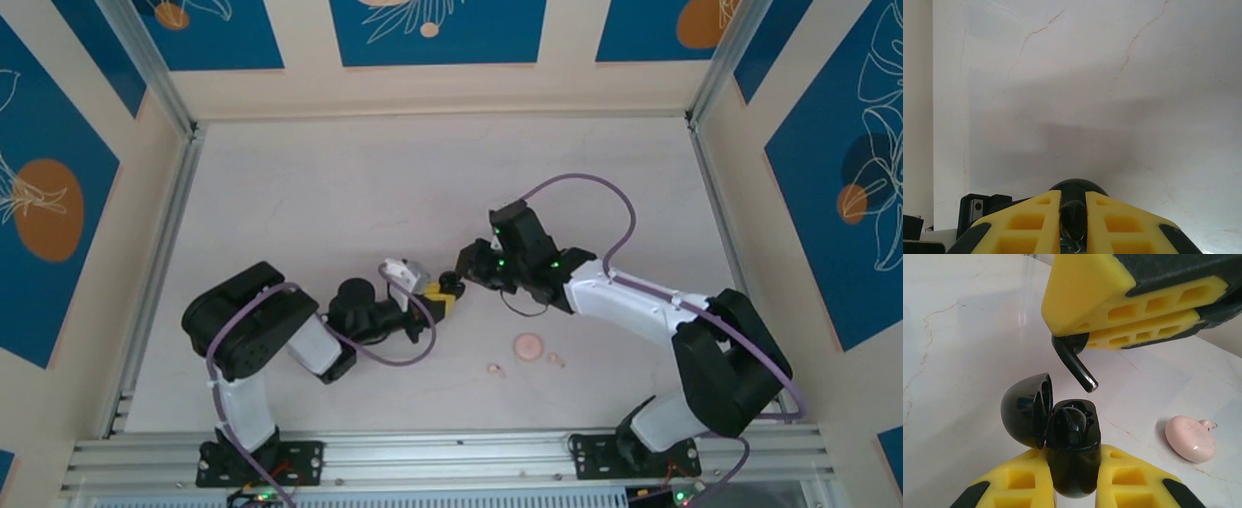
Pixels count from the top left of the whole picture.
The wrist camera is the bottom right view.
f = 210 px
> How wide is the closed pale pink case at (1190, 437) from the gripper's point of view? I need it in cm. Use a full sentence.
To grasp the closed pale pink case at (1190, 437), the gripper must open about 4.8 cm.
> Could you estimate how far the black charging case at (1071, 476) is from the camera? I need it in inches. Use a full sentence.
Seen from the camera, the black charging case at (1071, 476) lies at a depth of 2.9 in.
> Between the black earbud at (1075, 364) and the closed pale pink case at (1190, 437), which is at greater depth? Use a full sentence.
For the black earbud at (1075, 364) versus the closed pale pink case at (1190, 437), the deeper object is the closed pale pink case.
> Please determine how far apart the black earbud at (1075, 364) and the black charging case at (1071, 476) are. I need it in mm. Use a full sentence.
The distance of the black earbud at (1075, 364) from the black charging case at (1071, 476) is about 42 mm.
